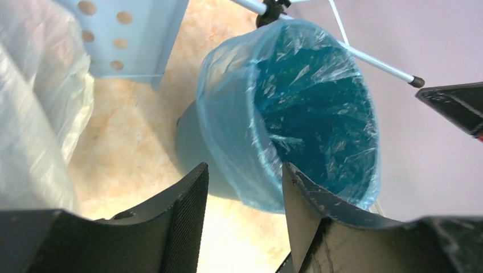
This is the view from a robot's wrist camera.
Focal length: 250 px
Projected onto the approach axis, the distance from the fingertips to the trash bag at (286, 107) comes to 25.3 centimetres.
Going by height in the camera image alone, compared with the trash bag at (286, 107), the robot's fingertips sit lower.
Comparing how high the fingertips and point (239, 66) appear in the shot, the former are lower.
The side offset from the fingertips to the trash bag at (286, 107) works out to 7.4 centimetres to the right.
